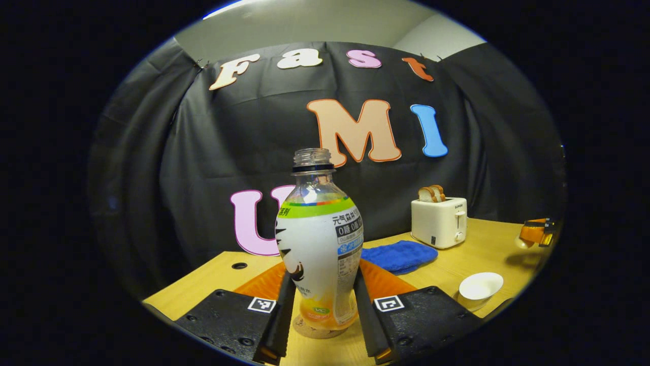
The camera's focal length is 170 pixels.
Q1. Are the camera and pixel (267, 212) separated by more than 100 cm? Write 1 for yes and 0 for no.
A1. 0

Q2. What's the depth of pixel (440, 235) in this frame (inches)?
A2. 16 in

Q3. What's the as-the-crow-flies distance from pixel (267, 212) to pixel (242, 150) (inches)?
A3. 13 in

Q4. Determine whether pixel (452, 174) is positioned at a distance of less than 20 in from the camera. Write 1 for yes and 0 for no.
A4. 0

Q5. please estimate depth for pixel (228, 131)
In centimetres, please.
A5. 64 cm

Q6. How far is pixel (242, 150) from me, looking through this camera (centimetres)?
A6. 65 cm

